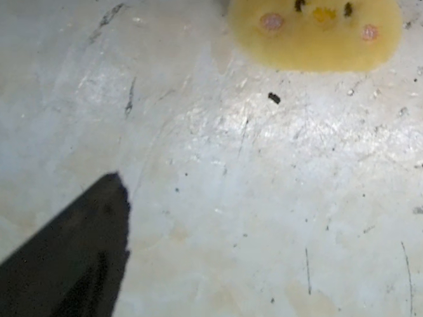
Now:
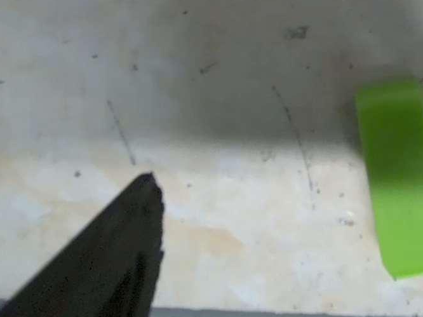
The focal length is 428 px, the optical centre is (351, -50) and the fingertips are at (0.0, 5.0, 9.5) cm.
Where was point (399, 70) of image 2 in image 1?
out of view
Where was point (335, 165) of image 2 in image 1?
out of view
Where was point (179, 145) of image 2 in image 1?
[340, 281]
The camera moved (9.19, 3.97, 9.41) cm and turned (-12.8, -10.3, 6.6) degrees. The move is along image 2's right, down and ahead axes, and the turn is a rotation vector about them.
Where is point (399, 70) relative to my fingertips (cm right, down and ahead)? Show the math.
In image 1: out of view, so can't triangulate
Estimated depth ≈ 11.5 cm
Right of the camera ≈ 1.3 cm
Down from the camera ≈ 3.0 cm
From the fingertips = (right, down, depth) - fingertips = (1.3, 3.0, 11.5) - (0.0, 5.0, 9.5) = (1.3, -2.0, 2.0) cm
Is that point where the fingertips would close? no
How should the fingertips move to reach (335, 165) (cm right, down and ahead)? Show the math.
In image 1: out of view, so can't triangulate
Estimated depth ≈ 12.2 cm
Right of the camera ≈ -0.4 cm
Down from the camera ≈ 5.7 cm
From the fingertips = (right, down, depth) - fingertips = (-0.4, 5.7, 12.2) - (0.0, 5.0, 9.5) = (-0.4, 0.7, 2.7) cm
Is that point where the fingertips would close? no
